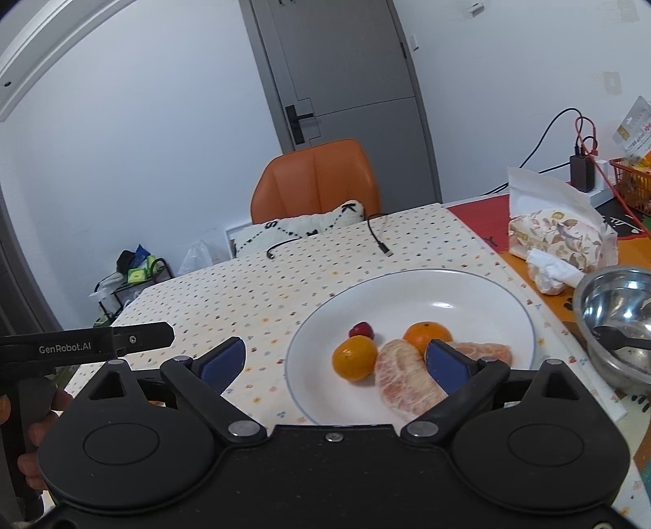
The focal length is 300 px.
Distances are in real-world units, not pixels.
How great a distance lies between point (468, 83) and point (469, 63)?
9.6 cm

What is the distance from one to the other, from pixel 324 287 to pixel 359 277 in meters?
0.05

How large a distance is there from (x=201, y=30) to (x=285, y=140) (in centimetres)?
93.3

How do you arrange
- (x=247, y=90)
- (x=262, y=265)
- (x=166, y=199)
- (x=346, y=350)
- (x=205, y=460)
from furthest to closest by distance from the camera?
(x=166, y=199), (x=247, y=90), (x=262, y=265), (x=346, y=350), (x=205, y=460)

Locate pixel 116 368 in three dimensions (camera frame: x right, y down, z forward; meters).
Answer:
(-0.066, 0.030, 0.071)

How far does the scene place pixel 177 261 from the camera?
6.167ft

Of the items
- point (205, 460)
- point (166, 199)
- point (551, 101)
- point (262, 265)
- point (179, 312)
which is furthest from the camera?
point (166, 199)

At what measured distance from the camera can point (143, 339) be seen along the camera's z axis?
17.9cm

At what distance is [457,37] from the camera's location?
916mm

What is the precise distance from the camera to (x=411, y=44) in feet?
4.45

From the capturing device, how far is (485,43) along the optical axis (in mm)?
770

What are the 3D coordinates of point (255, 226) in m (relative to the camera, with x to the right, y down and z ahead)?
(-0.276, -0.146, 1.029)

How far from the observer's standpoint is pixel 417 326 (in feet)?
0.79

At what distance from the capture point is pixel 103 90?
1.32 meters

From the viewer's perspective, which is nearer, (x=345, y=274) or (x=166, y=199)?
(x=345, y=274)

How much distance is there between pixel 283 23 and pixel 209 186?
1091 mm

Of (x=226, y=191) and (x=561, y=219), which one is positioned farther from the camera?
(x=226, y=191)

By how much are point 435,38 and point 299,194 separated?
1035 mm

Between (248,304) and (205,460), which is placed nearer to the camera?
(205,460)

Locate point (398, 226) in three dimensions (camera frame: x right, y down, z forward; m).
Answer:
(0.115, -0.076, 0.542)

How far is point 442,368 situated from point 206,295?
47.8 cm

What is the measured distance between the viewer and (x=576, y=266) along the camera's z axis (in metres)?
0.26

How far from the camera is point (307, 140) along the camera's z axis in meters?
1.64
